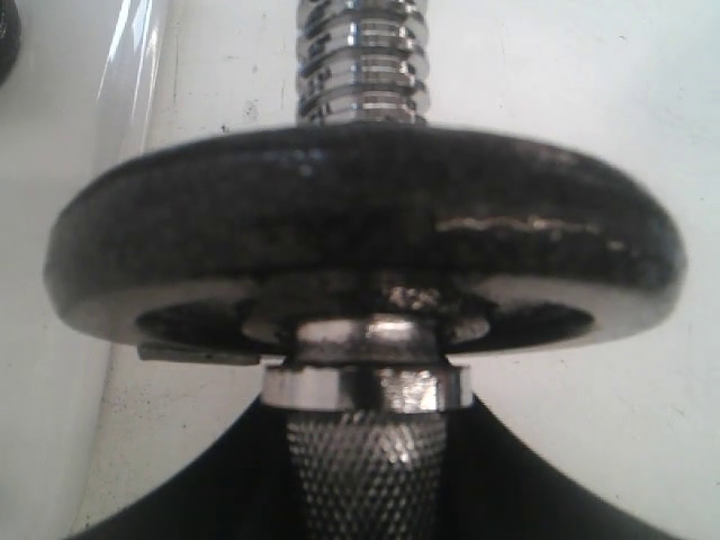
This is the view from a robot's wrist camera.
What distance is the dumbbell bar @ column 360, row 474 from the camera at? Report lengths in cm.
7.0 centimeters
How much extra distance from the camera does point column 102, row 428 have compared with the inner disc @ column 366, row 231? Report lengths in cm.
10.9 centimeters
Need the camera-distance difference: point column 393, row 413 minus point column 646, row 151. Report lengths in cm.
-18.6 centimeters
